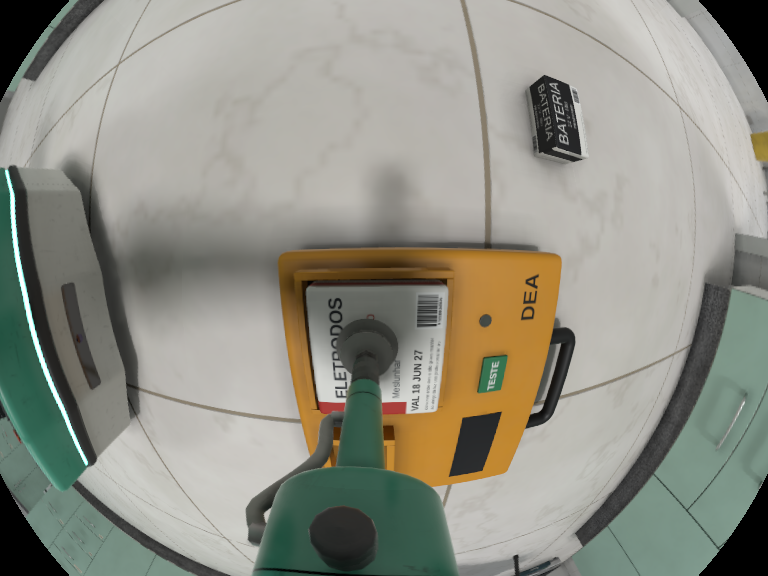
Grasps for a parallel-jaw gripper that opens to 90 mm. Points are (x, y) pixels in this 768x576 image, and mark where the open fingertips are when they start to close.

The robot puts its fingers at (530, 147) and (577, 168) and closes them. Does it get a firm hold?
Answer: Yes

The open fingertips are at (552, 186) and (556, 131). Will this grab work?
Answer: No

